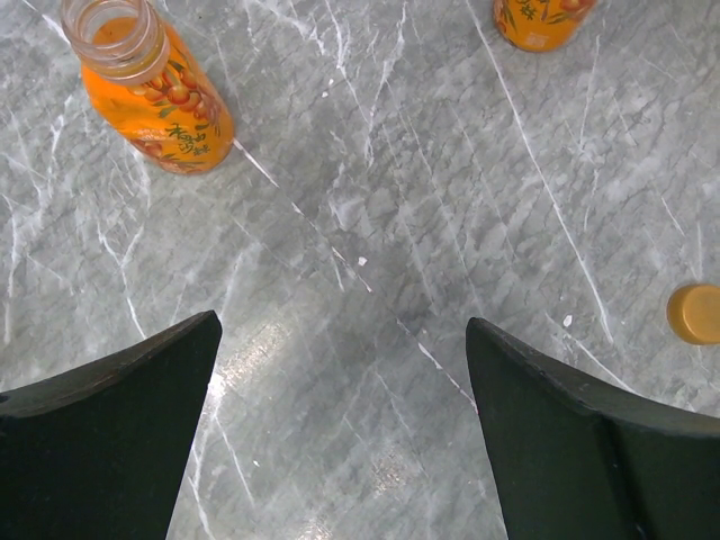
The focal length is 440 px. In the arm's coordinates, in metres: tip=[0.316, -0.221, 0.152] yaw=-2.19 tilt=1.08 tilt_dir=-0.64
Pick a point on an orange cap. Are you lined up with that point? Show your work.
Orange cap: pixel (693, 306)
Where the gripper would land if lowered vertically: (340, 342)
Error right in the image ≈ 0.231 m
Error up in the image ≈ 0.026 m
Image right, in the arm's axes = (cos(yaw), sin(yaw)) = (cos(-2.19), sin(-2.19)) = (-0.580, -0.814)
Image up, in the arm's axes = (-sin(yaw), cos(yaw)) = (0.814, -0.580)
Move = error right × image right + error up × image up = 0.231 × (-0.580, -0.814) + 0.026 × (0.814, -0.580) = (-0.113, -0.203) m
New position = tip + move = (0.316, -0.221) + (-0.113, -0.203) = (0.203, -0.424) m
Length of the move = √((-0.113)² + (-0.203)²) = 0.232 m
Lined up (within 0.02 m)? 0.232 ≥ 0.02, so no
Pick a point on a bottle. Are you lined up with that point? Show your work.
Bottle: pixel (146, 84)
Where the gripper would land if lowered vertically: (340, 342)
Error right in the image ≈ -0.095 m
Error up in the image ≈ 0.115 m
Image right, in the arm's axes = (cos(yaw), sin(yaw)) = (cos(-2.19), sin(-2.19)) = (-0.580, -0.814)
Image up, in the arm's axes = (-sin(yaw), cos(yaw)) = (0.814, -0.580)
Move = error right × image right + error up × image up = -0.095 × (-0.580, -0.814) + 0.115 × (0.814, -0.580) = (0.149, 0.011) m
New position = tip + move = (0.316, -0.221) + (0.149, 0.011) = (0.465, -0.210) m
Length of the move = √(0.149² + 0.011²) = 0.149 m
Lined up (within 0.02 m)? 0.149 ≥ 0.02, so no
